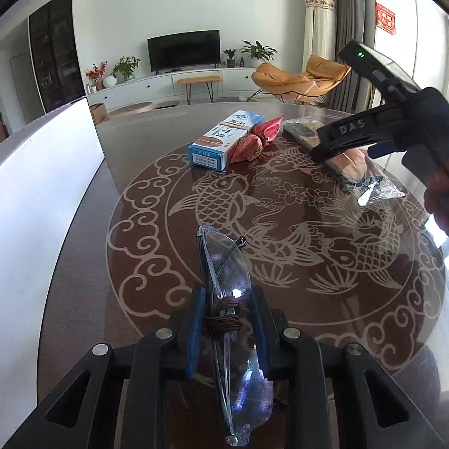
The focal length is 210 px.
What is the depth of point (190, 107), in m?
0.39
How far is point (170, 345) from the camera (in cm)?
7.0
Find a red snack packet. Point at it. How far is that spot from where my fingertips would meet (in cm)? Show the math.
Where the fingertips would meet: at (224, 294), depth ≈ 13.1 cm
Red snack packet: at (248, 149), depth ≈ 20.9 cm
Forward = object depth − fingertip depth = 20.9 − 13.1 = 7.8 cm
Right of the fingertips ≈ 2.5 cm
Down from the fingertips ≈ -13.0 cm
Straight-line distance = √(forward² + right² + down²) = √(7.8² + 2.5² + (-13.0)²) = 15.4 cm
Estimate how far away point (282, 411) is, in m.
0.08
